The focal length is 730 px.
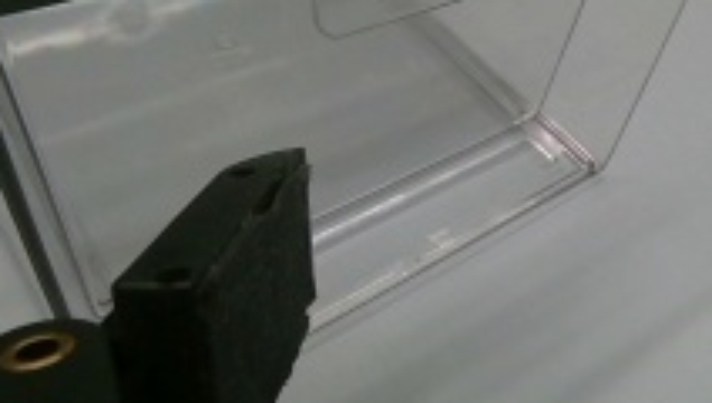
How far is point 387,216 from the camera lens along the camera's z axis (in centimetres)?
20.7

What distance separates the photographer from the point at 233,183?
0.295 ft

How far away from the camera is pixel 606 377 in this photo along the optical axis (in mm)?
179

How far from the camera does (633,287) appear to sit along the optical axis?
19.8 cm

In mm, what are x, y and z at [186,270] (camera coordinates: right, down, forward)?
(-16, 6, 72)

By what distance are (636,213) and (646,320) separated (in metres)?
0.039

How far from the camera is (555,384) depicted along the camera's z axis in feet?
0.582

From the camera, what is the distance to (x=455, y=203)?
0.695ft

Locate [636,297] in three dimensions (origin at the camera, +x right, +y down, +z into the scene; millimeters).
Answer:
(78, 27, 196)

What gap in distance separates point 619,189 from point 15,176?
17.7 centimetres

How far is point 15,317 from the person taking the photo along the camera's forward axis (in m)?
0.179

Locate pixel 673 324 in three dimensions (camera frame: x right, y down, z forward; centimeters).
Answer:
(8.7, 3.4, 19.1)

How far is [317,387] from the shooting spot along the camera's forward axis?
174 mm

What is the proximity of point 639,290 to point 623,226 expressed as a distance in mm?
23

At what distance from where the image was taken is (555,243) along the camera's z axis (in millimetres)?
206

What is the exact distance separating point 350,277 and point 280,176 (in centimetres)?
10.6

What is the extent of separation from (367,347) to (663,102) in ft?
0.484
